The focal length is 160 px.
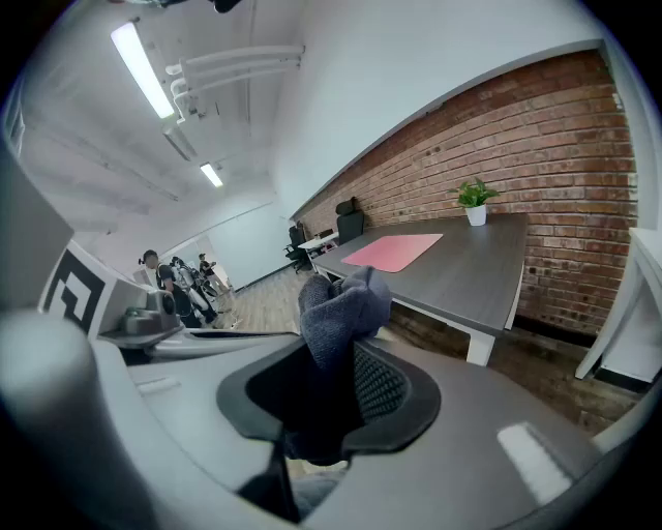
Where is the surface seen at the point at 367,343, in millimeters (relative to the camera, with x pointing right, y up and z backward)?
(23, -51, -86)

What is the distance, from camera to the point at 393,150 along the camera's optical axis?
1.008 meters

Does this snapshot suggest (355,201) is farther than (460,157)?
Yes

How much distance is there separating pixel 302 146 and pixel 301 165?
333mm

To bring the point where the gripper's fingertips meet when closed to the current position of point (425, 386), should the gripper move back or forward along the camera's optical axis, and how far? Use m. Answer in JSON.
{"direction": "back", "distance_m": 0.062}

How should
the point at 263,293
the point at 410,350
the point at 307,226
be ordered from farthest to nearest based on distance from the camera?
the point at 307,226
the point at 263,293
the point at 410,350

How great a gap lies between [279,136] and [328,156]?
1.724 m

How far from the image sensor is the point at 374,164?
1231 millimetres

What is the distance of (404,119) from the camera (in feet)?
2.291

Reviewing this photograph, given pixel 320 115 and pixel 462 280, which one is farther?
pixel 320 115

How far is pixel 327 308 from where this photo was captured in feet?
0.312

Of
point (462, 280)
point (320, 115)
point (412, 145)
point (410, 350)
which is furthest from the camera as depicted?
point (320, 115)

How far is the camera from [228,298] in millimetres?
4121

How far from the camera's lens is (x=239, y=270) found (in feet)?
14.691

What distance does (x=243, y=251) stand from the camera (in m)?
4.461

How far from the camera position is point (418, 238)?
77.2 centimetres

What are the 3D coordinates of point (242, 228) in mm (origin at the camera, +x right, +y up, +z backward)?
(-2670, 921, -4364)

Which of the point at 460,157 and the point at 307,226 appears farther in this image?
the point at 307,226

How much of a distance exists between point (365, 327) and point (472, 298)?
358mm

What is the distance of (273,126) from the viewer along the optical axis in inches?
97.82

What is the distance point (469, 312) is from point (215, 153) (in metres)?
4.218

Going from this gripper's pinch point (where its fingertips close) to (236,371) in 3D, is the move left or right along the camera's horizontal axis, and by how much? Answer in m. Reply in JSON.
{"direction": "left", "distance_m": 0.034}

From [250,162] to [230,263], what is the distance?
9.812 feet

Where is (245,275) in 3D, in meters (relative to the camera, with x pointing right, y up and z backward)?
(-2.668, -0.550, -4.573)

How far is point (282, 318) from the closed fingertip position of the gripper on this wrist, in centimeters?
229.3

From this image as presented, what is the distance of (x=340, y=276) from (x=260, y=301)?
112.41 inches

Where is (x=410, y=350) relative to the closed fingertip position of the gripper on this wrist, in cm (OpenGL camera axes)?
(5.0, 0.4, 3.5)
